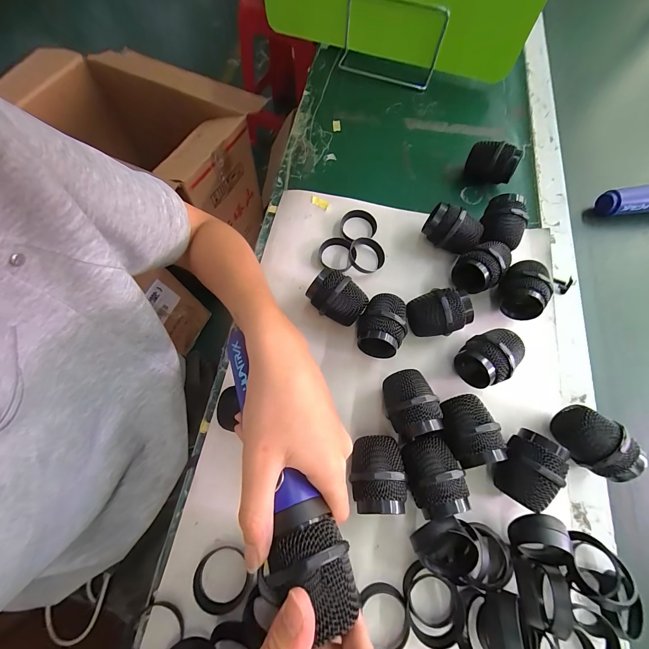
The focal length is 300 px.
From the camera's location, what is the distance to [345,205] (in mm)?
386

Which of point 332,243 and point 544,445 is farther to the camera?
point 332,243

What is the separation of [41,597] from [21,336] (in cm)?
31.0

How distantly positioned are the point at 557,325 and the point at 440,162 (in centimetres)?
26.5

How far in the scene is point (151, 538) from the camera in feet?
1.287

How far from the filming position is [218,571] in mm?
255

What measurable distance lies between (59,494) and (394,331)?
0.340 meters

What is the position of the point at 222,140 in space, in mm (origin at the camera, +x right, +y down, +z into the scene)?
(-249, -451, 738)

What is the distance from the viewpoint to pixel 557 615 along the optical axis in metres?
0.222

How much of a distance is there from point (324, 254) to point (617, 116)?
4.578 ft

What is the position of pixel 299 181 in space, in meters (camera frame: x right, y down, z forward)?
(-0.034, -0.197, 0.415)

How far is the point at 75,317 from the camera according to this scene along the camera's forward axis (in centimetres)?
26.2

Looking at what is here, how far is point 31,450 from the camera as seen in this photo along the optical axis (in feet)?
0.857

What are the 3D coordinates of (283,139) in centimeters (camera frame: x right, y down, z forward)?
(-17.8, -79.5, 129.7)

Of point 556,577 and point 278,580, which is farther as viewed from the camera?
point 556,577

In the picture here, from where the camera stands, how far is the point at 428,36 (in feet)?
1.778

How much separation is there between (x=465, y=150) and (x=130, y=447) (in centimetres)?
55.9

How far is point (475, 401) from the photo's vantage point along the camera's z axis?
0.276m

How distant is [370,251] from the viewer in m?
0.374

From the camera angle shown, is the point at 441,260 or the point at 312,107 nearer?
the point at 441,260

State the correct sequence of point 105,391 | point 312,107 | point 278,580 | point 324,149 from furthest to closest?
point 312,107, point 324,149, point 105,391, point 278,580

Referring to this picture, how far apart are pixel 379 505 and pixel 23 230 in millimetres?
325

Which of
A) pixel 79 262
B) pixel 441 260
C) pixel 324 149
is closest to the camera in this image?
pixel 79 262
